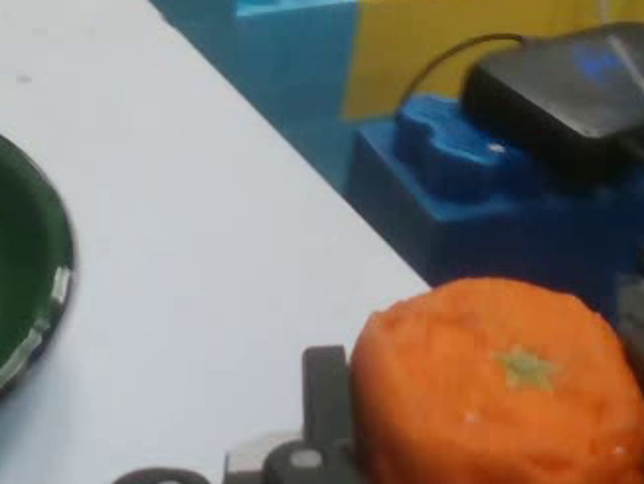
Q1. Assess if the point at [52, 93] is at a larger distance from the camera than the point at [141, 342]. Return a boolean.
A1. True

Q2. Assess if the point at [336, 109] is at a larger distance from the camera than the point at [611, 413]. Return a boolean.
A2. True

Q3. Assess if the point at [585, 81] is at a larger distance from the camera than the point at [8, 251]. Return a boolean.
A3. True

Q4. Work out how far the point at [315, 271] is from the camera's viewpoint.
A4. The image puts the point at [315, 271] at a depth of 43.4 centimetres.

